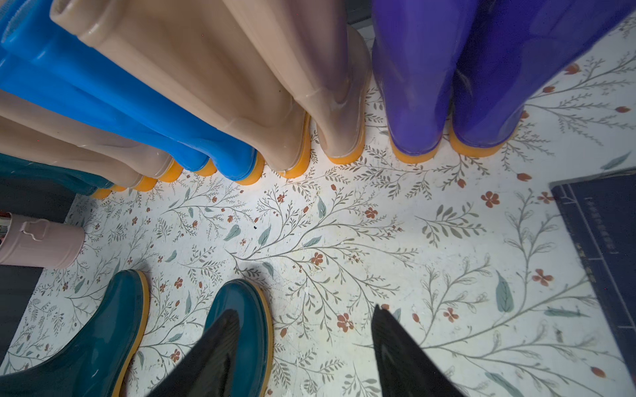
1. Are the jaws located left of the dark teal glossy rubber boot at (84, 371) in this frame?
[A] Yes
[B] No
B
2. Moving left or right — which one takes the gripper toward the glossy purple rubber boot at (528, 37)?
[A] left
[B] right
B
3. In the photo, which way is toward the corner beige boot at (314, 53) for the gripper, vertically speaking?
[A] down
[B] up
B
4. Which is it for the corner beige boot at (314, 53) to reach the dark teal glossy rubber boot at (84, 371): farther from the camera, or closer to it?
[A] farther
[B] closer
A
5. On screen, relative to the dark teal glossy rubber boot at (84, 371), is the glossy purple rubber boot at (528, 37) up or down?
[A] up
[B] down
A
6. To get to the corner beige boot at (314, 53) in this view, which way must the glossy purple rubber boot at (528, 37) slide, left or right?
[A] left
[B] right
A
